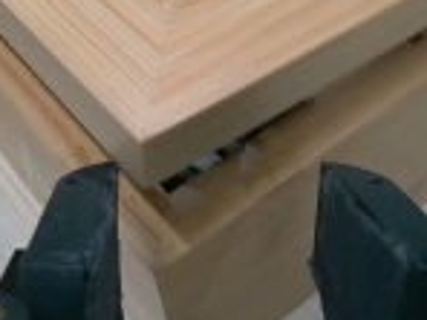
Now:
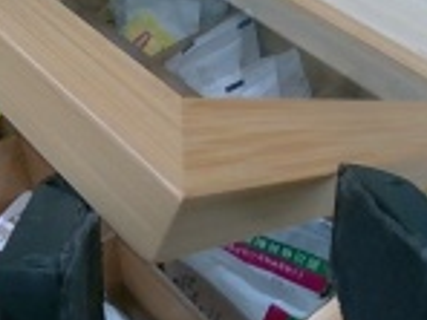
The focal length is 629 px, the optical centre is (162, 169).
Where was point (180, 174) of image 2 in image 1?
moved
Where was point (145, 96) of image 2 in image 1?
moved
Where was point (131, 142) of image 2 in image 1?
moved
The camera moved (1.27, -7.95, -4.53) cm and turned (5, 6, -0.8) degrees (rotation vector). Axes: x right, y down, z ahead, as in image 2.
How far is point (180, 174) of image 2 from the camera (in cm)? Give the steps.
In image 1: it moved, so can't triangulate
Depth by eye ≈ 7.9 cm
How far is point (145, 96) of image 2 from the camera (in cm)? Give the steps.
In image 1: it moved, so can't triangulate
Depth by eye ≈ 9.6 cm
